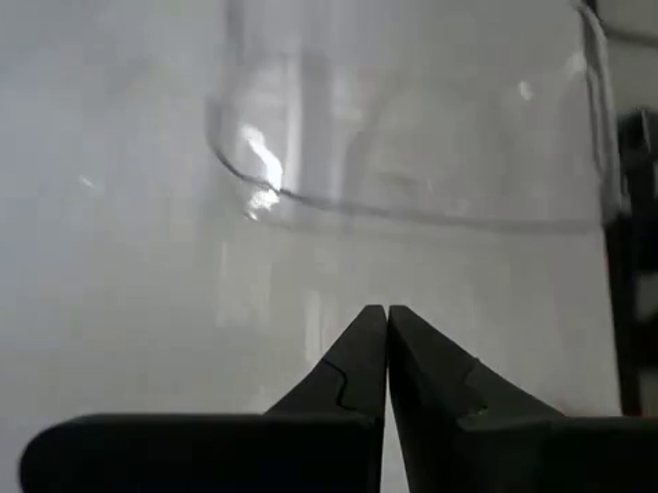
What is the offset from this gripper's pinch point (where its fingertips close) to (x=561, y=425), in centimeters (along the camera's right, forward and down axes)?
(0.4, -7.3, -0.5)

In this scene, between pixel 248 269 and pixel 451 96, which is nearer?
pixel 248 269

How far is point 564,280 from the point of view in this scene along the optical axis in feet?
1.256

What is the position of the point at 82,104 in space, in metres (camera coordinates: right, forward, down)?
(-0.179, 0.330, -0.103)

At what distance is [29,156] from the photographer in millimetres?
315

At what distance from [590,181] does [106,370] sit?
43.6 cm

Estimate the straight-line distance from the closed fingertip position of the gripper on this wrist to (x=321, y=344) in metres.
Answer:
0.228

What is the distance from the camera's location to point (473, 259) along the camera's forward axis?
369 mm

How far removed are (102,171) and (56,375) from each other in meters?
0.141

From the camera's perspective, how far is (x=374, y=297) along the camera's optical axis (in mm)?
345

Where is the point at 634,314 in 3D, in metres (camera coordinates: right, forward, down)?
(0.278, 0.389, 0.062)

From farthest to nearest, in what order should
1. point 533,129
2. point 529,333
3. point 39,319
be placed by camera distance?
point 533,129
point 529,333
point 39,319

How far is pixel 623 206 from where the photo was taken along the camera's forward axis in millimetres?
412

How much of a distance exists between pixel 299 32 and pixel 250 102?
80 millimetres

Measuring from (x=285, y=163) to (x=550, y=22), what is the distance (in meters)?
0.318

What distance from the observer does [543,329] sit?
1.211 ft

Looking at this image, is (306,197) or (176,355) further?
(306,197)

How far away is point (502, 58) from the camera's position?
0.418 metres

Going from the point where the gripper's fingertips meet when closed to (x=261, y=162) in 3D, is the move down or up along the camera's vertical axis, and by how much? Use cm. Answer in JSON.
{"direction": "up", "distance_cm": 8.6}

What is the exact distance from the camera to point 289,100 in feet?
1.195

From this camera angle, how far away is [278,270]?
334 mm

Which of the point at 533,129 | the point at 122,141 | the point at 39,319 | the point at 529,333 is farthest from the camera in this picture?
the point at 533,129

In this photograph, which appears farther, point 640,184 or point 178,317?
point 640,184

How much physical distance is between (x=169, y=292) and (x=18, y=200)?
11.7 centimetres

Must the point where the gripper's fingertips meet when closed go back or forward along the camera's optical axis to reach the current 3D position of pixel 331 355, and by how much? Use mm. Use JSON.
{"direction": "back", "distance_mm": 32}

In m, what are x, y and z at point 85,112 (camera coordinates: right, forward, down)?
(-0.176, 0.329, -0.097)

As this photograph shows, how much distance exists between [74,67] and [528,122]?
1.255ft
